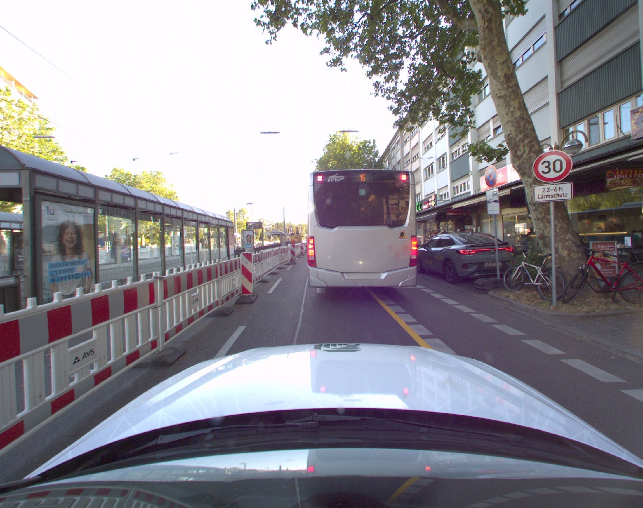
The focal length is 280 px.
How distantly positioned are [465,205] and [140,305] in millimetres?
20022

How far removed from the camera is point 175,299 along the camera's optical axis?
418 centimetres

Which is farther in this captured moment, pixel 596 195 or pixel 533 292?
pixel 596 195

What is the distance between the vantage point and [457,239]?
8770 millimetres

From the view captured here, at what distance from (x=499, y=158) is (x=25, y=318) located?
9.71m

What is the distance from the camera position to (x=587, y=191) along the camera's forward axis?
10.3 metres

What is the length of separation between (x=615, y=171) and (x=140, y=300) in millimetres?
12170

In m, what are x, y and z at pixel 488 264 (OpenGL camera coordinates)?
(4.89, -0.30, -8.08)

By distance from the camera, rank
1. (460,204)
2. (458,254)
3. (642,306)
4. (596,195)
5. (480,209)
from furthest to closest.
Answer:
1. (480,209)
2. (460,204)
3. (596,195)
4. (458,254)
5. (642,306)

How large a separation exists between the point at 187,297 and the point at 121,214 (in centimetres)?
606

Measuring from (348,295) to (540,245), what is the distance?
424 centimetres

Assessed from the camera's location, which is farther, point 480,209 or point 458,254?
point 480,209

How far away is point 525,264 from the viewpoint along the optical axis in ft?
21.4

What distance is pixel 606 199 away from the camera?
44.4 ft

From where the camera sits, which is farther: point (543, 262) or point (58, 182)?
point (543, 262)

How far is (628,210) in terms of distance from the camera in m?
14.8

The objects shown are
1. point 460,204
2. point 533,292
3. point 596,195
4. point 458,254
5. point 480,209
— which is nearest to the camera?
point 533,292

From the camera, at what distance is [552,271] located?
570 cm

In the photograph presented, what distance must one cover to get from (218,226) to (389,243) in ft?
34.4

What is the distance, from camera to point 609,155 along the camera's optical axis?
25.4ft

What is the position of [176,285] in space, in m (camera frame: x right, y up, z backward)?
(-2.08, -0.43, -4.21)

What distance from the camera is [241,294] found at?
280 inches

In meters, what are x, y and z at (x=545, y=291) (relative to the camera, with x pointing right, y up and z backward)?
(4.83, -0.79, -5.96)
